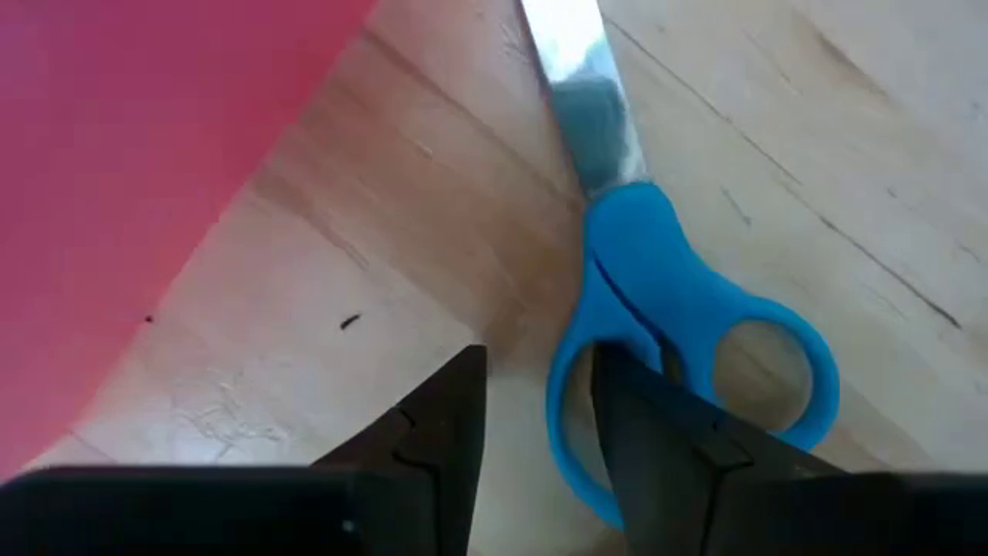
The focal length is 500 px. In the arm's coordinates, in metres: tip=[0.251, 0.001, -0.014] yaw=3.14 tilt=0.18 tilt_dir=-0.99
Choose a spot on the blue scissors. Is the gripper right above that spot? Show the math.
Blue scissors: pixel (664, 334)
Going straight down, the gripper lands at: (542, 365)
Error right in the picture ≈ 0.025 m
Error up in the picture ≈ 0.009 m
Picture right, in the arm's axes = (cos(yaw), sin(yaw)) = (cos(3.14), sin(3.14)) = (-1.000, 0.002)
Picture up, in the arm's axes = (-sin(yaw), cos(yaw)) = (-0.002, -1.000)
Move = error right × picture right + error up × picture up = 0.025 × (-1.000, 0.002) + 0.009 × (-0.002, -1.000) = (-0.025, -0.009) m
New position = tip + move = (0.251, 0.001) + (-0.025, -0.009) = (0.226, -0.008) m
Length of the move = √((-0.025)² + (-0.009)²) = 0.027 m
Lined up (within 0.02 m)? 0.027 ≥ 0.02, so no
